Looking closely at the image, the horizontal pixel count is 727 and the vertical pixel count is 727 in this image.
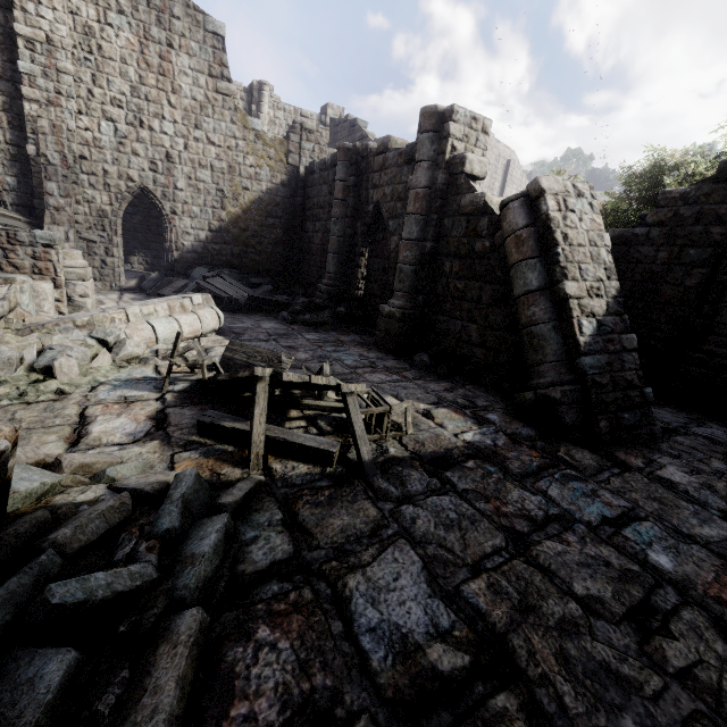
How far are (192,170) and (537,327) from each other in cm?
1487

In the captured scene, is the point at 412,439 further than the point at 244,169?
No

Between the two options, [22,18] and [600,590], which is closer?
[600,590]

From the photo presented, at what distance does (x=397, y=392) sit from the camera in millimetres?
7094

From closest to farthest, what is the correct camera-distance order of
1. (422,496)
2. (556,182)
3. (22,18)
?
(422,496) → (556,182) → (22,18)

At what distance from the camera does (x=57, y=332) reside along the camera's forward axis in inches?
257

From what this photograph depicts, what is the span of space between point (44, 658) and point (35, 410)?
14.3 feet

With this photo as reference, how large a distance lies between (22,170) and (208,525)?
1613cm

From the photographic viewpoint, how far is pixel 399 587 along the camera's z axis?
9.43 ft

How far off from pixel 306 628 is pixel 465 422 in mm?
4237

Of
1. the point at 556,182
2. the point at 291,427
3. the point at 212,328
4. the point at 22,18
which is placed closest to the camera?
the point at 291,427

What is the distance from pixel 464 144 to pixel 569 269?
451 centimetres

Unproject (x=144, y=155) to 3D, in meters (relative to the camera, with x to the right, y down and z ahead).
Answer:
(-8.34, -7.95, 13.86)

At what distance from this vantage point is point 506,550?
3.39 metres

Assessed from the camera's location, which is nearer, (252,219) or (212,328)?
(212,328)

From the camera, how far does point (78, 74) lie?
40.5 feet

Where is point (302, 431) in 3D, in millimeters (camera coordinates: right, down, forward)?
(-858, 954, 5133)

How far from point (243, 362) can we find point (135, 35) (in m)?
14.2

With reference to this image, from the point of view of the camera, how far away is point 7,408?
15.8ft

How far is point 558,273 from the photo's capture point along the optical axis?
20.8ft

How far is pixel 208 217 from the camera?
51.0 ft

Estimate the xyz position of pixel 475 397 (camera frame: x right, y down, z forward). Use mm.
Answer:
(2257, 676, 7332)

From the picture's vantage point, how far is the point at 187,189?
48.8 ft
